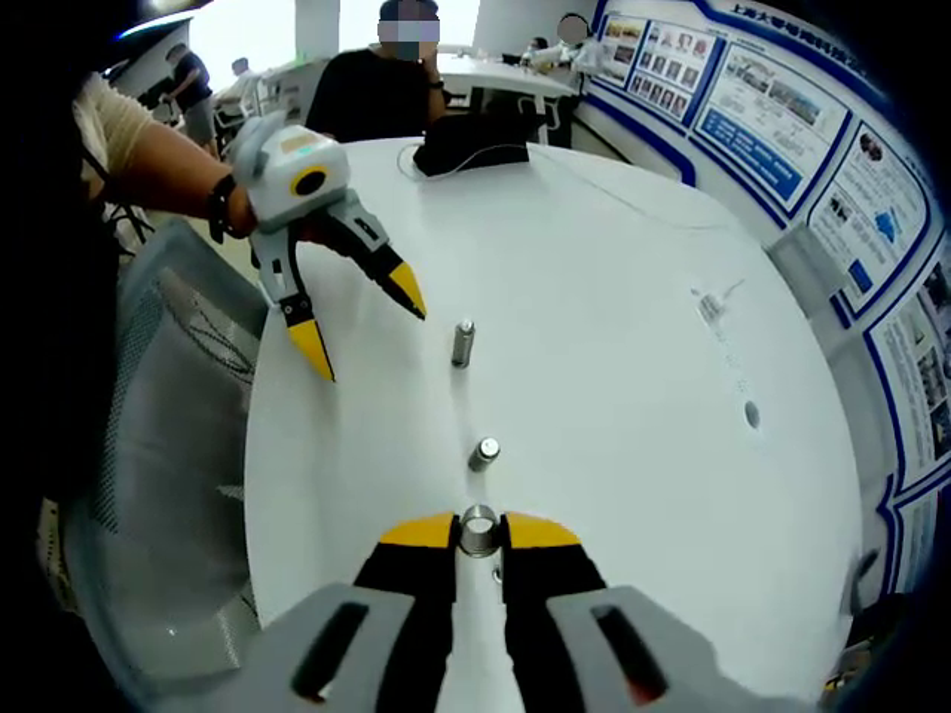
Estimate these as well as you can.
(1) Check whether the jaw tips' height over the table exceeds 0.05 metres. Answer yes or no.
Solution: yes
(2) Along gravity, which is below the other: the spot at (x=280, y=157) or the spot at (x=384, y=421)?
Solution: It's the spot at (x=384, y=421).
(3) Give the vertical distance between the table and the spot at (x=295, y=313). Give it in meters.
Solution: It's 0.085 metres up.
